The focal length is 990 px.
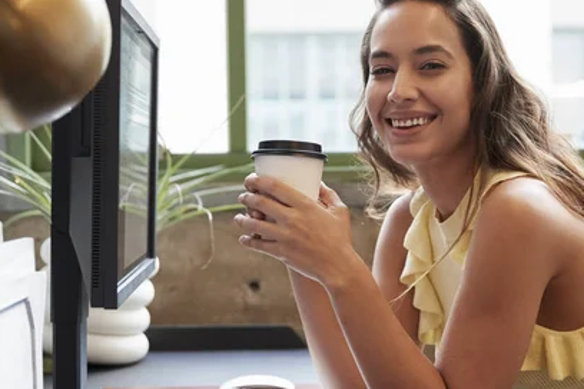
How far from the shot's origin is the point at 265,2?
257 centimetres

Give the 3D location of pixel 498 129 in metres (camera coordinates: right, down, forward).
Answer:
(0.29, -0.09, 1.41)

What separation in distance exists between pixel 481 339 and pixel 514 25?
58.3 inches

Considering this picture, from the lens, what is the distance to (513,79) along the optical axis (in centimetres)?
144

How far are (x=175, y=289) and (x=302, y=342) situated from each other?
0.48 metres

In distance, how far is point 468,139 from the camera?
4.78 feet

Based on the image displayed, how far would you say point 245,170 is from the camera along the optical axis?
2423mm

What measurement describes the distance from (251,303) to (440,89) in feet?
3.85

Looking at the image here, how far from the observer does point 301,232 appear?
1.14 m

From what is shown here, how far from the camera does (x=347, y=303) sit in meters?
1.17

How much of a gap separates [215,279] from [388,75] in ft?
3.66

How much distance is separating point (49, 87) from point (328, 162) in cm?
197

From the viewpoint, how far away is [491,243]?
1244 millimetres

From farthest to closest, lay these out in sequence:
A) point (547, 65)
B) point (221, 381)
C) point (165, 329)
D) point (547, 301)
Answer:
point (547, 65)
point (165, 329)
point (221, 381)
point (547, 301)

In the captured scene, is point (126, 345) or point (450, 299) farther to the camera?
point (126, 345)

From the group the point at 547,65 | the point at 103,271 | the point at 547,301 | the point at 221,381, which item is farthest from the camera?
the point at 547,65

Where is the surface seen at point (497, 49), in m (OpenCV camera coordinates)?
(0.30, -0.21, 1.44)

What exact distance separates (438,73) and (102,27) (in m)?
0.87

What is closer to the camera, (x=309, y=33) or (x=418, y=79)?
(x=418, y=79)

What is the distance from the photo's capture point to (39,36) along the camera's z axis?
1.79ft

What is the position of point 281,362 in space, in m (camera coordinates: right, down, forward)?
(-0.02, 0.32, 1.85)

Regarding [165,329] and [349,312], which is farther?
[165,329]

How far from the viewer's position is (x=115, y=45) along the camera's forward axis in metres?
1.11
